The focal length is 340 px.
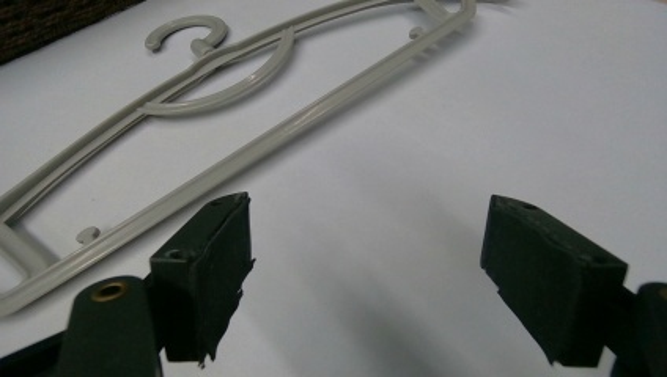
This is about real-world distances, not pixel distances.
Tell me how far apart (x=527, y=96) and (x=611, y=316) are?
177 millimetres

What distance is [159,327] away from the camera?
6.8 cm

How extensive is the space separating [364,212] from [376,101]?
8.2 centimetres

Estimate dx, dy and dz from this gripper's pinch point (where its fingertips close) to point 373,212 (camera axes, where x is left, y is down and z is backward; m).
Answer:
(-0.011, 0.006, -0.059)

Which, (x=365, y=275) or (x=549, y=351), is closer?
(x=549, y=351)

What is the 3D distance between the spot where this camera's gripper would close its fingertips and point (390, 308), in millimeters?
57

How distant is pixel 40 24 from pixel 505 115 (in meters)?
0.366

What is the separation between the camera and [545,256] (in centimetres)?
7.3

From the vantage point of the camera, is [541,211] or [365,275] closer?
[541,211]

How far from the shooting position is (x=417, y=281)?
14.9 centimetres

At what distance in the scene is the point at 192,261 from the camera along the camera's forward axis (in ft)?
0.213

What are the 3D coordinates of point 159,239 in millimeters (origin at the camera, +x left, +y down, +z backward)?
(88, 26, -172)

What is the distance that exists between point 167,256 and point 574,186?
0.605 ft

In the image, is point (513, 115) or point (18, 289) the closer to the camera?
point (18, 289)

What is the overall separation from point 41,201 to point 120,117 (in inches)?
2.61

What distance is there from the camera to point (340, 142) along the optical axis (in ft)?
0.657

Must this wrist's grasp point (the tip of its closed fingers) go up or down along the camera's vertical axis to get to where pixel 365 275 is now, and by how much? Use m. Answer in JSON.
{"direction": "down", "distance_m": 0.033}

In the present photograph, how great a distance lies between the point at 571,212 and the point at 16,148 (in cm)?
33.0

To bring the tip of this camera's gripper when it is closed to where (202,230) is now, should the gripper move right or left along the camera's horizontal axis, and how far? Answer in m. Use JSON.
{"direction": "left", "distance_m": 0.038}

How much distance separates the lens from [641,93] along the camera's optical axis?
20.0 centimetres

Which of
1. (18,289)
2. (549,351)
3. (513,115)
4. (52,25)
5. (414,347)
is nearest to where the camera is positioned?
(549,351)

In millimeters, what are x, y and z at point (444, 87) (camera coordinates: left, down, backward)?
(-72, -65, -219)

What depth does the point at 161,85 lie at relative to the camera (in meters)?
0.229

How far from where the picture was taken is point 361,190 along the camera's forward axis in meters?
0.179

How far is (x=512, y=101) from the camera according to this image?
20.7cm

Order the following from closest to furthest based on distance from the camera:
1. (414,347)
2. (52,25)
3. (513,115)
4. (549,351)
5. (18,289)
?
(549,351)
(414,347)
(18,289)
(513,115)
(52,25)

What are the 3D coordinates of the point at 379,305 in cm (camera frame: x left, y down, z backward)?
(-2.0, 5.0, -14.5)
